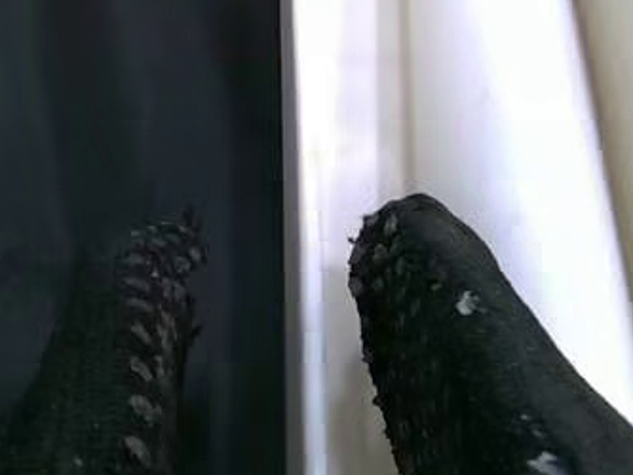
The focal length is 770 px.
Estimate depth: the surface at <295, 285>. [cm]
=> Approximately 10.6cm
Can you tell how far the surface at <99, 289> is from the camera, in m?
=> Approximately 0.077m
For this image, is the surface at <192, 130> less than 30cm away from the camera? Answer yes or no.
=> Yes
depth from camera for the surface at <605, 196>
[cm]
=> Approximately 12.9cm
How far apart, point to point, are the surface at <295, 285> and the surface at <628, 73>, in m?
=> Approximately 0.073m
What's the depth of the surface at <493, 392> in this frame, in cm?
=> Approximately 6.8cm
